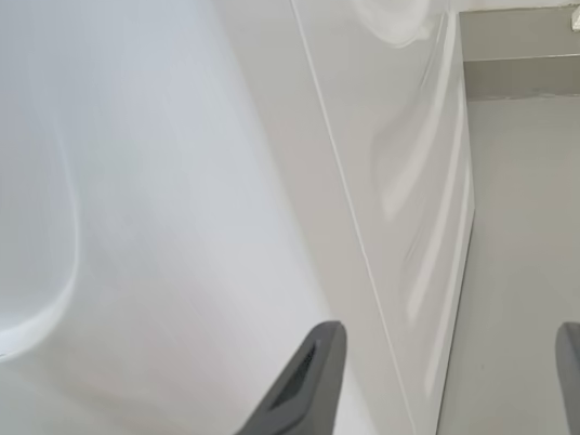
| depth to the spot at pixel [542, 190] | 65.4 cm |
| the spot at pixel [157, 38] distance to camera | 16.6 cm |
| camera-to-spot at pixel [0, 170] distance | 26.3 cm |
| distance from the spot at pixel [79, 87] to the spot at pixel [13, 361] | 22.2 cm |
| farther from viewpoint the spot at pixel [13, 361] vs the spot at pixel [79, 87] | the spot at pixel [13, 361] |
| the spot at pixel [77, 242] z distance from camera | 24.9 cm |
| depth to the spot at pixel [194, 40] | 16.2 cm |
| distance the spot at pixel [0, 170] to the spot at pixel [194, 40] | 14.1 cm |
